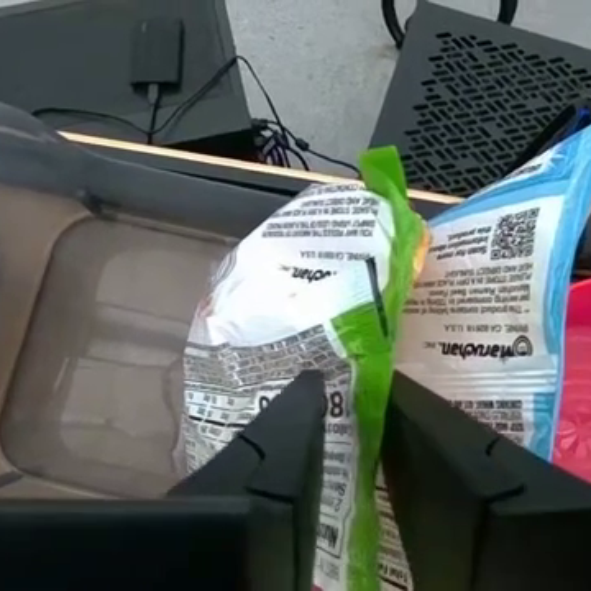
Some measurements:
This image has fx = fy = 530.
Input: Suppose I mirror this picture across its vertical axis. Would the blue bag at (508,279) then appear on the left or right? Answer in JSON.
Output: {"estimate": "left"}
Input: Swinging the camera to the right, is the blue bag at (508,279) lost from view later or earlier than the middle of the current shot? Answer in JSON.
Output: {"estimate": "later"}
